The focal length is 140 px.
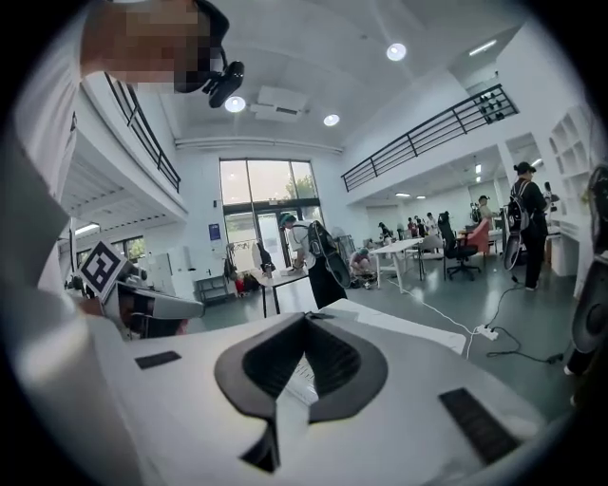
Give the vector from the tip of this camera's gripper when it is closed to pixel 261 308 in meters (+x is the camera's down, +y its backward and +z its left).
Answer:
(1.336, -2.524, 0.855)

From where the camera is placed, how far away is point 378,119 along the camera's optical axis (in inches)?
134.04

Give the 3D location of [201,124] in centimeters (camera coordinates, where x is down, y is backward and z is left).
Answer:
(-335.7, -296.2, 301.2)

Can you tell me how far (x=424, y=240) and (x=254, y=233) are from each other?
13.906 ft

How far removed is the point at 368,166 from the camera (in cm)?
435.4

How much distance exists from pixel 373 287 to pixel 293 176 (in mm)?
4393

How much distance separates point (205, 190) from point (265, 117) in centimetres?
276.3

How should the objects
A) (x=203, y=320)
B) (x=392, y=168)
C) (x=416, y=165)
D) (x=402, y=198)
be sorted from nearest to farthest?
(x=203, y=320) → (x=416, y=165) → (x=392, y=168) → (x=402, y=198)

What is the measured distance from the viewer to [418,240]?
2.295 meters

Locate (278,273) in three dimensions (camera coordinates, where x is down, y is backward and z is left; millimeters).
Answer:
(553, -2242, 419)

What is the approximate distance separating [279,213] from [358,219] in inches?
121.22

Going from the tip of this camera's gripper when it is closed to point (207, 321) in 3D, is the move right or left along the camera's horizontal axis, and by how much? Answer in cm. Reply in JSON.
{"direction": "left", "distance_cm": 196.5}

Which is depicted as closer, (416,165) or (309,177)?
(416,165)

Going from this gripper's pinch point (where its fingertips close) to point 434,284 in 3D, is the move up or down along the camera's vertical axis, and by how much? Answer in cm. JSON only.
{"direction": "down", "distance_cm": 70.4}

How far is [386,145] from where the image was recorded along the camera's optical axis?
11.615 feet

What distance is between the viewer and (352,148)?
4.728 metres

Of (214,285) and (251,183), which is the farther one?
(251,183)

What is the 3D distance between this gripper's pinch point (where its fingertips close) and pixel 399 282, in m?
2.602

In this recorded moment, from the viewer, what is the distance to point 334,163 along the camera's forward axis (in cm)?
542.5

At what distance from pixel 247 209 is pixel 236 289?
2375 mm

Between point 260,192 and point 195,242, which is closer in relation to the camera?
point 195,242

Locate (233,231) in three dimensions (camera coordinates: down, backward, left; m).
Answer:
(-0.240, -3.872, 2.066)

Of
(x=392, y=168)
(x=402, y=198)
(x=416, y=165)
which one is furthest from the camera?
(x=402, y=198)

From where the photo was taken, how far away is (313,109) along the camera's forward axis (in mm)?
3464

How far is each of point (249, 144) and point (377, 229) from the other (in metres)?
5.537

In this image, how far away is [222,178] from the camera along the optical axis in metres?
3.840

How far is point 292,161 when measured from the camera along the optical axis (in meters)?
4.988
